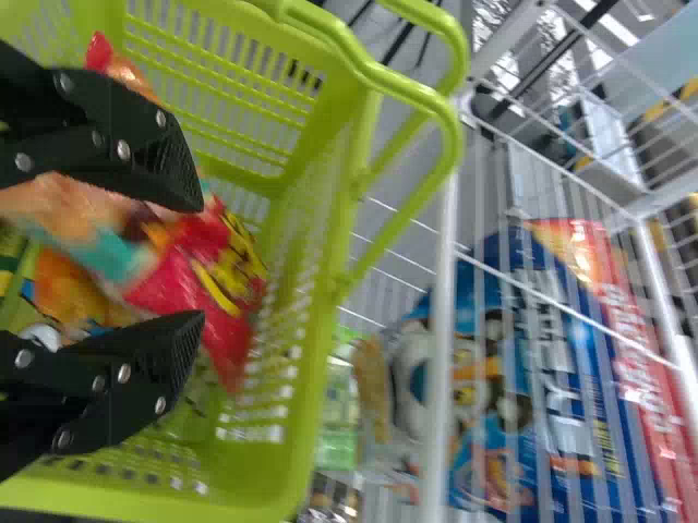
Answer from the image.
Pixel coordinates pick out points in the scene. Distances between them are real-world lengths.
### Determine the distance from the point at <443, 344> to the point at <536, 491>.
17.8 centimetres.

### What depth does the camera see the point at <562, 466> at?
32.7 centimetres.

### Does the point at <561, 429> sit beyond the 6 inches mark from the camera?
Yes.

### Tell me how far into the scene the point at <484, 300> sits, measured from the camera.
41.8 centimetres.

